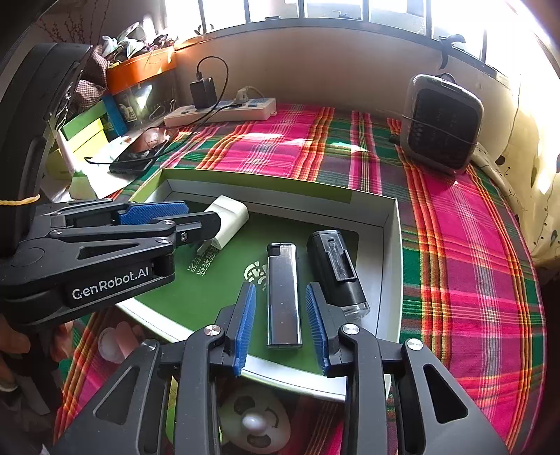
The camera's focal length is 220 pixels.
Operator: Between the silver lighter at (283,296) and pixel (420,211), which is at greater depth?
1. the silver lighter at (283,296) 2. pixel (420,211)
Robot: 2
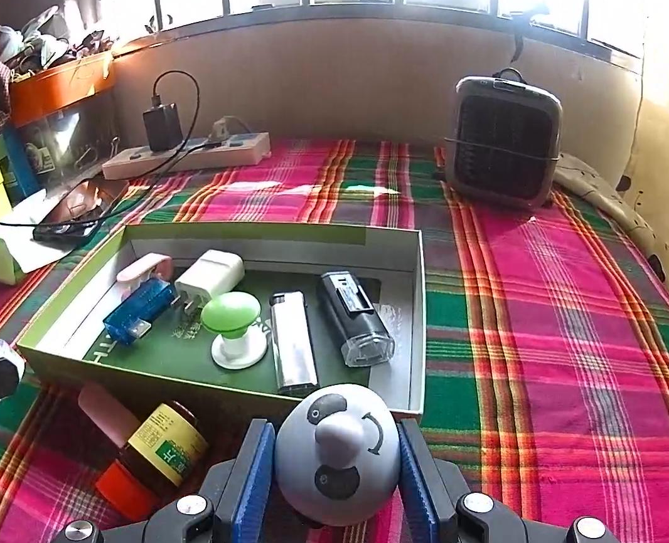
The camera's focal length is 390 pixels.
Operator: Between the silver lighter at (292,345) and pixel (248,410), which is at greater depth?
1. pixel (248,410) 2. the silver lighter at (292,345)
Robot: 2
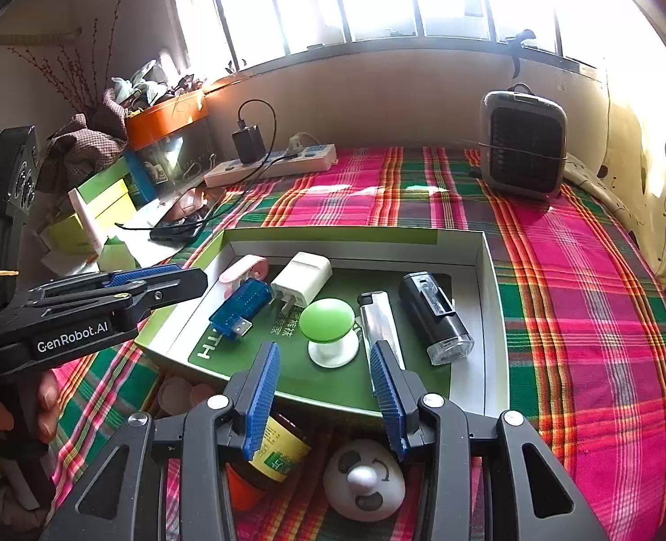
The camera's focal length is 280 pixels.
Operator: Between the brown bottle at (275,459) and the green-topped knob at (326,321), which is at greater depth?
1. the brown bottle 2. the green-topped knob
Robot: 2
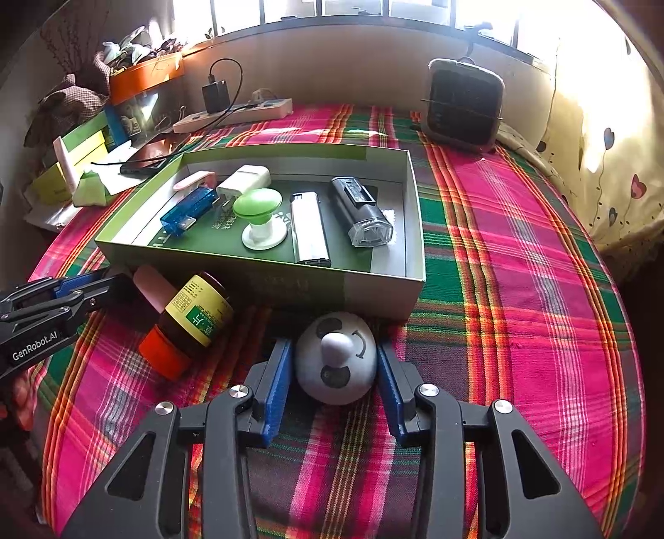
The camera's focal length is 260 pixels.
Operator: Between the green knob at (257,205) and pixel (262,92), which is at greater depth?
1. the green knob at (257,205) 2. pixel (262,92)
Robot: 2
